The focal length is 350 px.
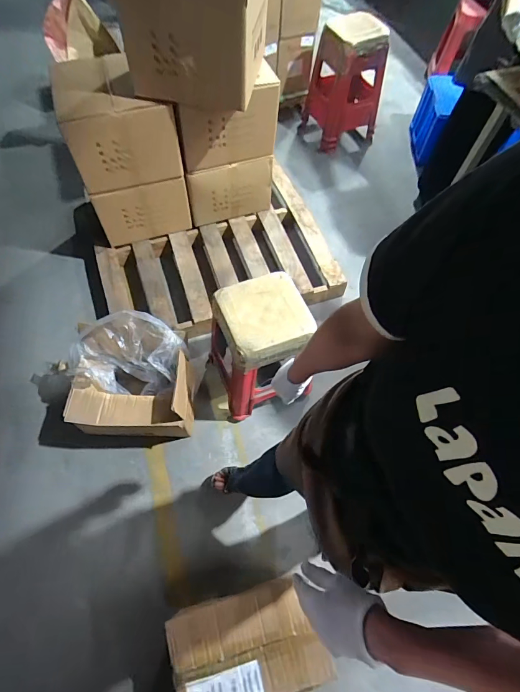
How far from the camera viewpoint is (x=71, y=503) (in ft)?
4.432

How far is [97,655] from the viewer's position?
3.689ft

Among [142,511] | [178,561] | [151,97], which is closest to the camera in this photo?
[178,561]

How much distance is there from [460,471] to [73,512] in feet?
4.938

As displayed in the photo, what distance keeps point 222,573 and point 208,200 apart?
1741 mm

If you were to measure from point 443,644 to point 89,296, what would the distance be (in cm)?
234.2

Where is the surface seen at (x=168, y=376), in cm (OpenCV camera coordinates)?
(-34.4, 11.7, 131.4)

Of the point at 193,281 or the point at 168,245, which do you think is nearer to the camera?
the point at 193,281

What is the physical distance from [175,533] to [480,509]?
1.244 metres

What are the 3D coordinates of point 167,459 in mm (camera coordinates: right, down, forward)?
(-386, 470, 1419)

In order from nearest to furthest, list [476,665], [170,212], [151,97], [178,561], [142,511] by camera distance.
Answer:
[476,665], [178,561], [142,511], [151,97], [170,212]

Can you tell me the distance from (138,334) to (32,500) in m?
0.876

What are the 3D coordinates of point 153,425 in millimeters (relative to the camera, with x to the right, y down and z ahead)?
(-396, 297, 1279)

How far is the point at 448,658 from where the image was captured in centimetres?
34.7

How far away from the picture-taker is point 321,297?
1.839 metres

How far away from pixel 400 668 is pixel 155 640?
122.5 cm

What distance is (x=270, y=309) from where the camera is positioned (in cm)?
119.7

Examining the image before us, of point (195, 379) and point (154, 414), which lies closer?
point (154, 414)

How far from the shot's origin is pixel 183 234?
1.962m

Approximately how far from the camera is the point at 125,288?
69.81 inches

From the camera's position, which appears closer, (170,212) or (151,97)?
(151,97)

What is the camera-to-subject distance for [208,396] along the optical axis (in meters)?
1.554

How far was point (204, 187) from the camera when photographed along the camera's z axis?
72.86 inches
